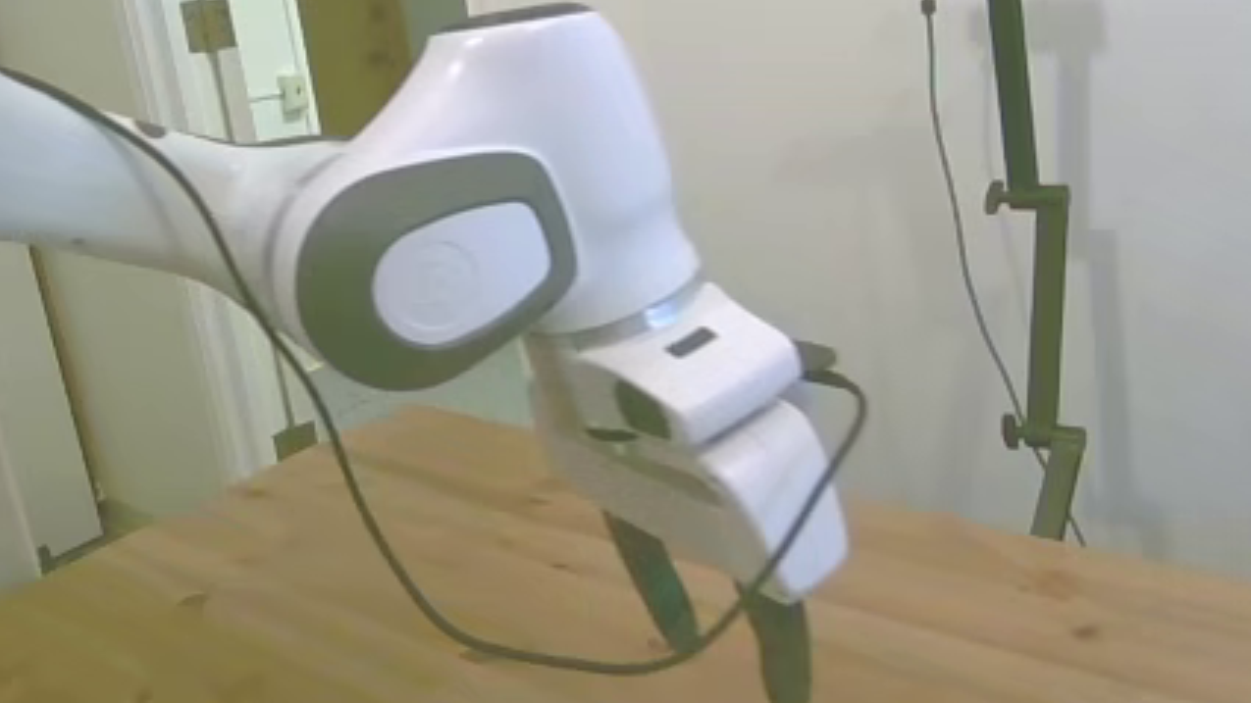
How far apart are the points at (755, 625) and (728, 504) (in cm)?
8.1
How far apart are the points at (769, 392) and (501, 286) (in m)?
0.12
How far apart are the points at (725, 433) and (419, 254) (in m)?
0.14
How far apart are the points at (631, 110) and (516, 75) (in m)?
0.06
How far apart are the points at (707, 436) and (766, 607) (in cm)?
10.9
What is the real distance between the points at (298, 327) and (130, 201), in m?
0.11
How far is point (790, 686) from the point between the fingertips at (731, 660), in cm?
4.9
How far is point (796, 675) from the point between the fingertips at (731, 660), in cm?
5.0
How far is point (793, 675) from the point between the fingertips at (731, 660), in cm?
5.1
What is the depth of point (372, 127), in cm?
46.3
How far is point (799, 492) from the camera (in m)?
0.48
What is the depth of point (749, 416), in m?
0.48
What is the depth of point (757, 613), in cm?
52.6
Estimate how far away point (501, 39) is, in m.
0.46
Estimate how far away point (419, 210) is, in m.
0.43
